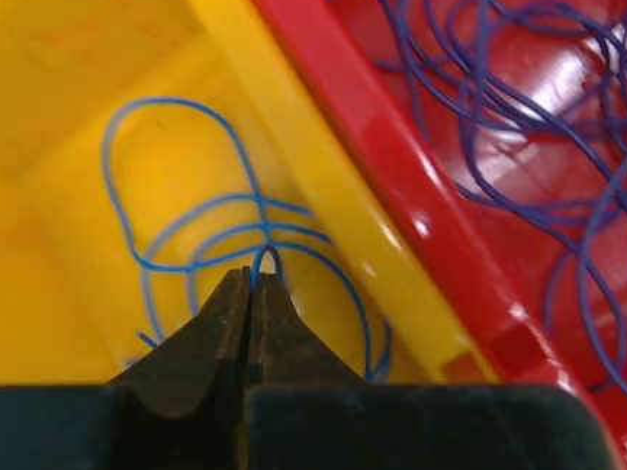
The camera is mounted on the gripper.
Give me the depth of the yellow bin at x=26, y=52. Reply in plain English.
134 mm or so.

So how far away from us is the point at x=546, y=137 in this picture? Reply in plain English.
Maybe 162 mm.

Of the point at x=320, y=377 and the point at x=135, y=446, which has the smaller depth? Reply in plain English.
The point at x=135, y=446 is closer.

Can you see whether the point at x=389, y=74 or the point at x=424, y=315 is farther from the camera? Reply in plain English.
That's the point at x=389, y=74.

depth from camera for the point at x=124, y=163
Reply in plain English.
It's about 188 mm away.

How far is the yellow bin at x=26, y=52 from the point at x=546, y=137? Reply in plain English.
Roughly 140 mm in a straight line.

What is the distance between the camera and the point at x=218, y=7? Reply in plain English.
Roughly 101 mm from the viewpoint.

